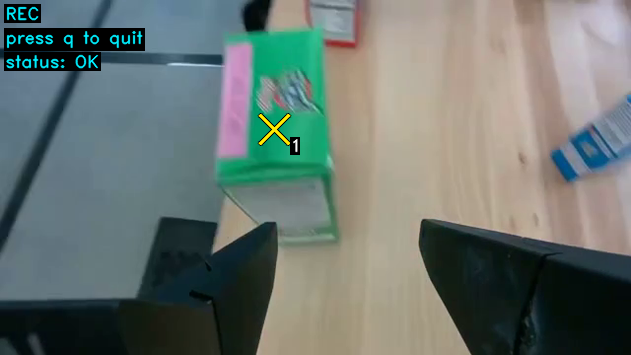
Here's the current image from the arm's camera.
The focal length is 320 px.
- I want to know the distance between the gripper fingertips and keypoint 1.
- About 2 inches
